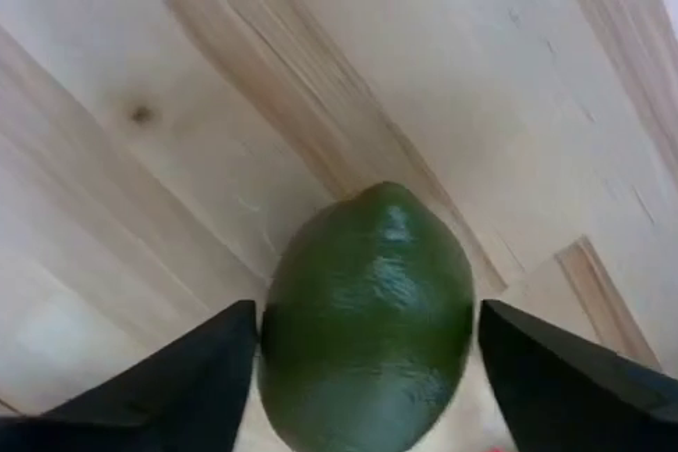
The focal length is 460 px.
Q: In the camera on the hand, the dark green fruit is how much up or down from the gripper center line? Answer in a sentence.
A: In the wrist camera image, the vertical offset of the dark green fruit from the gripper's pointing line is 1.1 cm up.
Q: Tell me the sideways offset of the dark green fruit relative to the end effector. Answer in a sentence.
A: Lining my fingers up with the dark green fruit takes a sideways move of 0.3 cm to the left.
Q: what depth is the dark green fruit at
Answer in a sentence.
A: From the lens, the dark green fruit is about 9.7 cm away.
